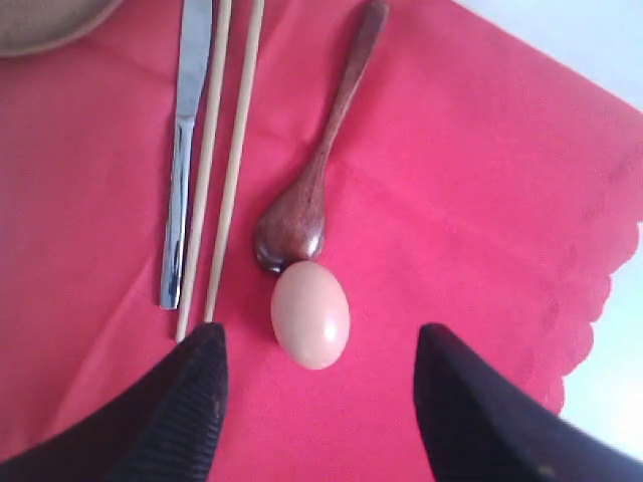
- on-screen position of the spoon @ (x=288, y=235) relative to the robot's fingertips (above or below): Above.
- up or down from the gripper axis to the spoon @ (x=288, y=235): Down.
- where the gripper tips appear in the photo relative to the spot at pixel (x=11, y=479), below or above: Above.
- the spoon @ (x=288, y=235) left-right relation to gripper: Left.
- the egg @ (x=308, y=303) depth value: 0.253 meters.
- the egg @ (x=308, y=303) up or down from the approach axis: Down.
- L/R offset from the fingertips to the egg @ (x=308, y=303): 0.005 meters left.
